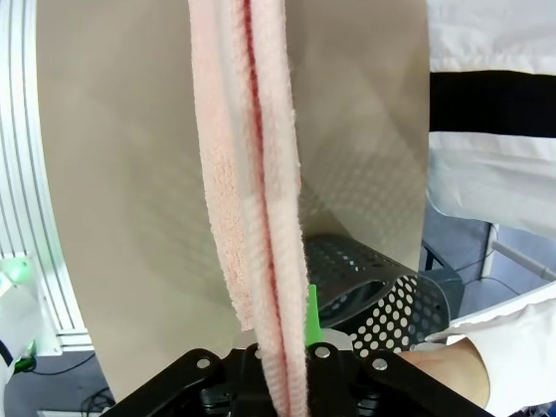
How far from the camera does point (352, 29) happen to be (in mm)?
474

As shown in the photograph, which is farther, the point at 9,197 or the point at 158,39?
the point at 9,197

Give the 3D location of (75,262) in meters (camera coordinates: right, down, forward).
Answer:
(-0.307, 0.080, 0.479)

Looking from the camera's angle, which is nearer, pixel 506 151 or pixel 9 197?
pixel 506 151

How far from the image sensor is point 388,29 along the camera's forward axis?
1.589 ft

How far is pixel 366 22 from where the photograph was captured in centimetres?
47.5

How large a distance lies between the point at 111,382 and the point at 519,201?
736 millimetres

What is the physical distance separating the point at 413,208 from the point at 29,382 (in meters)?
2.020

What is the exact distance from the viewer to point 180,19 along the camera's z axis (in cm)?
42.2

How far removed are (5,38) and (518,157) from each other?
860 millimetres

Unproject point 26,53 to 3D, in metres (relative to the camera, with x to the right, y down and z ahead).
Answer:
(-0.451, -0.281, 0.488)

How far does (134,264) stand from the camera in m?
0.503

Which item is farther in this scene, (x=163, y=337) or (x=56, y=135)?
(x=163, y=337)

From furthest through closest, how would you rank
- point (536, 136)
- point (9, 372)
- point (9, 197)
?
1. point (9, 197)
2. point (9, 372)
3. point (536, 136)

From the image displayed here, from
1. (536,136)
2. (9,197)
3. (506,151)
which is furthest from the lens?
(9,197)

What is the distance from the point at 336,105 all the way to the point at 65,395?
77.13 inches

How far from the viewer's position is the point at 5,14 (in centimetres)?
45.1

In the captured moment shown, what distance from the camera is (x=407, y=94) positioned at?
52.2 cm

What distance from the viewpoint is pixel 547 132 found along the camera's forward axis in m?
0.344

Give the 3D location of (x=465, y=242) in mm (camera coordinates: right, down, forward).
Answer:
(1022, 181, 1761)

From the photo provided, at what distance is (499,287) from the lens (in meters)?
1.853

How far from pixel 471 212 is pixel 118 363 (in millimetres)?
663

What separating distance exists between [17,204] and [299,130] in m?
0.538
